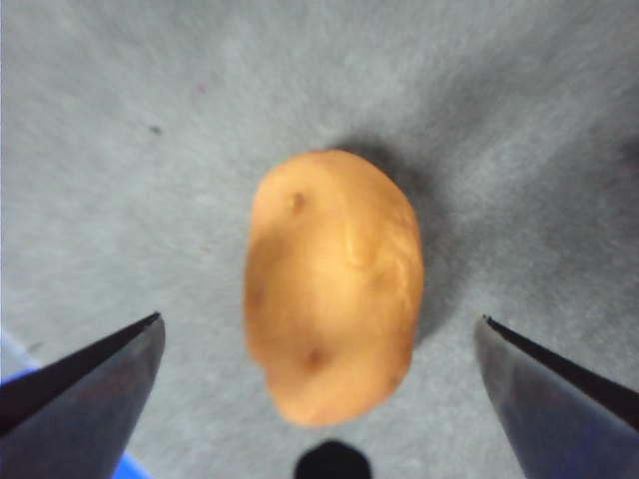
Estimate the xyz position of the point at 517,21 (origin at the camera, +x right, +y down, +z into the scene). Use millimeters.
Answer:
(69, -79, 164)

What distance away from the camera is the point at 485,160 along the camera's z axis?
0.172 m

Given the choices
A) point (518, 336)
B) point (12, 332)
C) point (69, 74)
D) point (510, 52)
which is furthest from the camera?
point (12, 332)

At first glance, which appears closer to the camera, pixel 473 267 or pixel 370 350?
pixel 370 350

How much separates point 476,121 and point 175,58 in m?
0.121

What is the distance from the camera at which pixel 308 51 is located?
174 millimetres

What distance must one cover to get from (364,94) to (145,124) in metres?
0.091

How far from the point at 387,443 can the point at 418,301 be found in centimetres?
8.3

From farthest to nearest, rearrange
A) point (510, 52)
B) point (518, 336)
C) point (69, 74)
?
1. point (69, 74)
2. point (510, 52)
3. point (518, 336)

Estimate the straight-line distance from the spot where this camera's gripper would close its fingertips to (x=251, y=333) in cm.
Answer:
2.4

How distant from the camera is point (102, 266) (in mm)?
197

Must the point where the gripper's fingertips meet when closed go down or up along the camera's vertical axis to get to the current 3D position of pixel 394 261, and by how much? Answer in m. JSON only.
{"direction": "up", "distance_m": 0.019}

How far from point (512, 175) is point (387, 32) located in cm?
7.2

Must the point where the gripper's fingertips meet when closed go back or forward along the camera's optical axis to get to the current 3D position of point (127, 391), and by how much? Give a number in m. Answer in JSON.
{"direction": "back", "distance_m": 0.028}

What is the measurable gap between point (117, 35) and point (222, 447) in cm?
18.1

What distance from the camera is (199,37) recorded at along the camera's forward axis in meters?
0.178

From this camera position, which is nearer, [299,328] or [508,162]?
[299,328]

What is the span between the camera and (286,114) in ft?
0.586

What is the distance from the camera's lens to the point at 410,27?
0.553 ft

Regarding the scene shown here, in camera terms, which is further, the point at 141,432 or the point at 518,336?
the point at 141,432

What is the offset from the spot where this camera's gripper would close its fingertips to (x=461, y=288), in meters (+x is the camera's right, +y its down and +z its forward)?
(0.054, -0.006, 0.046)

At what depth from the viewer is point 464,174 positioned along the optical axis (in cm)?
17.3

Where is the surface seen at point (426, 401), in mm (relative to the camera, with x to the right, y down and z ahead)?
(41, 68, 188)

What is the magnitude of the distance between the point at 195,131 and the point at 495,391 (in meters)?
0.145

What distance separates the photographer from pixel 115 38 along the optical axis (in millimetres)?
183

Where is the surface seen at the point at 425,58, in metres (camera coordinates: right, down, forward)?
(0.037, -0.067, 0.169)

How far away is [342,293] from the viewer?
0.127m
